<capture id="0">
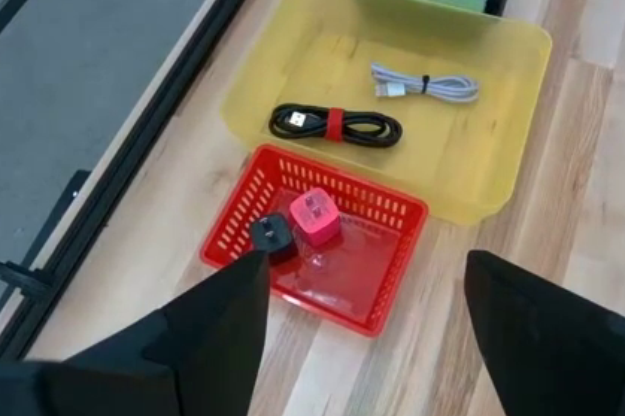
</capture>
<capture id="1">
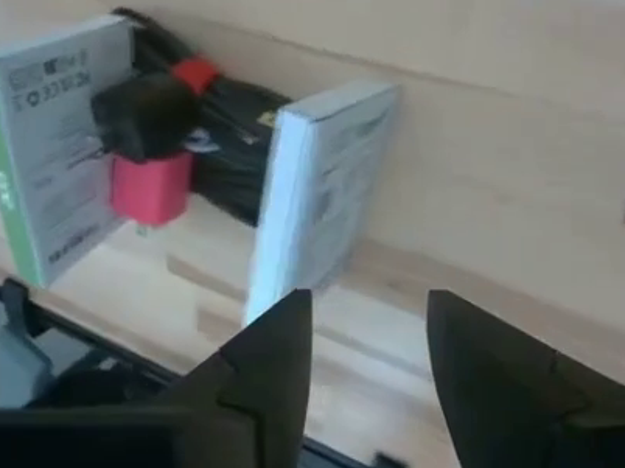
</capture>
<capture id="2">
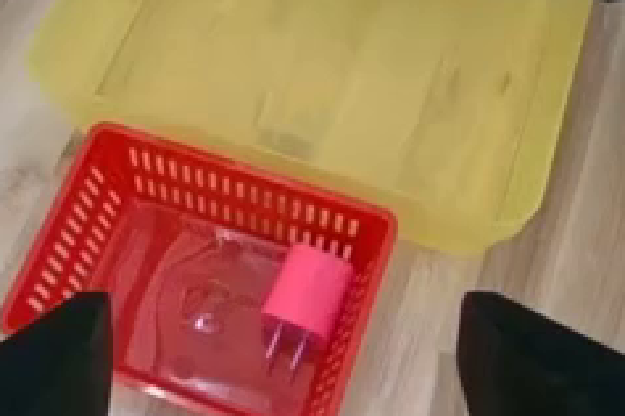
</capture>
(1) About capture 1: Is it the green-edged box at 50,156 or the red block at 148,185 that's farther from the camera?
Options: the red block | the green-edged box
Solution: the red block
